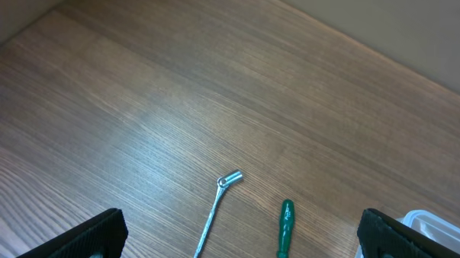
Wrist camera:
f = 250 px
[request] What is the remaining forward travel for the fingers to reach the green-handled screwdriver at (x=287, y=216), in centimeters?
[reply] ~17.7 cm.
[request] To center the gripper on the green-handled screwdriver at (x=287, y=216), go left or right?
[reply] Right.
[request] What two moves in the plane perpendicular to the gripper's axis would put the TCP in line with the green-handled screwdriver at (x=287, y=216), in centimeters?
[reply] 5.8 cm to the right; 17.4 cm down.
